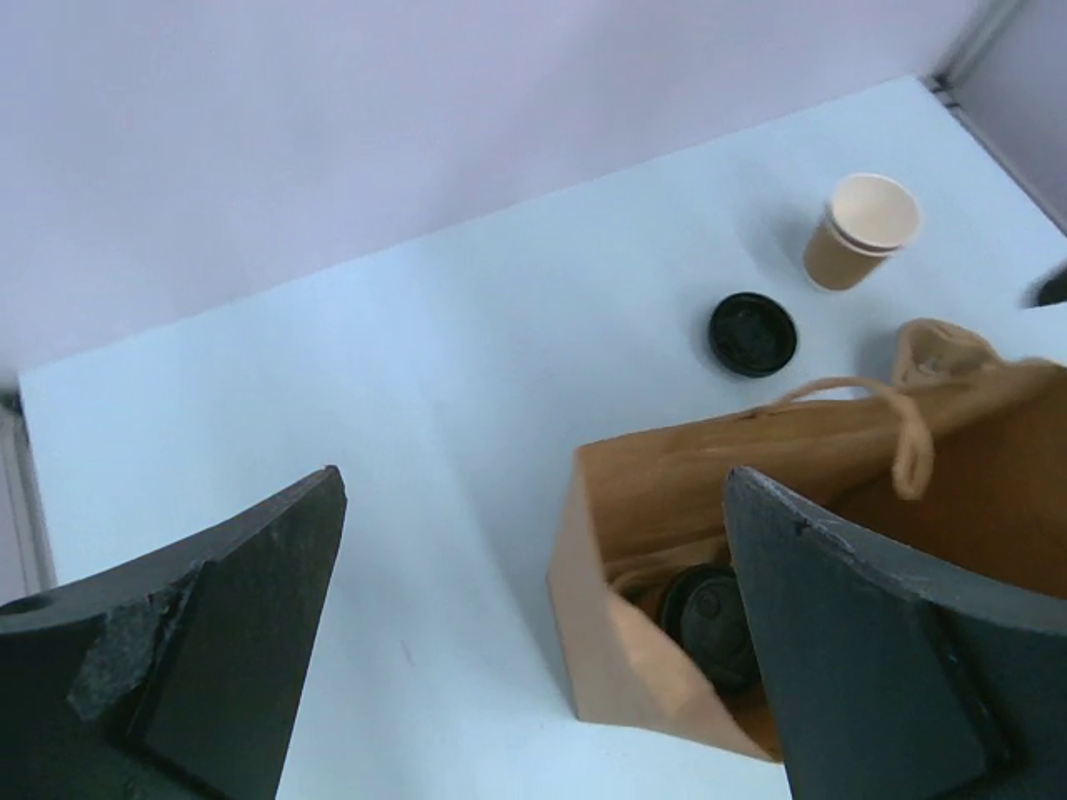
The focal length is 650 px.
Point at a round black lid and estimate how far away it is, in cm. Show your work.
Pixel: (752, 330)
Edges: (707, 335), (796, 335)
Span in pixels = 796 - 707 = 89 px
True span: about 9.1 cm
Depth = focal length * true span / span in pixels = 650 * 9.1 / 89 = 66.5 cm
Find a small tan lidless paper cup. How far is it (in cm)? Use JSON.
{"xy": [861, 229], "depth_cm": 61.9}
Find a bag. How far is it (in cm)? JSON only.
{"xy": [666, 502], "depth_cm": 39.6}
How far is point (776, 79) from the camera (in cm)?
74.1
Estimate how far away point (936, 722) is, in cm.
7.0
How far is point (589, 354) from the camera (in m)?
0.66
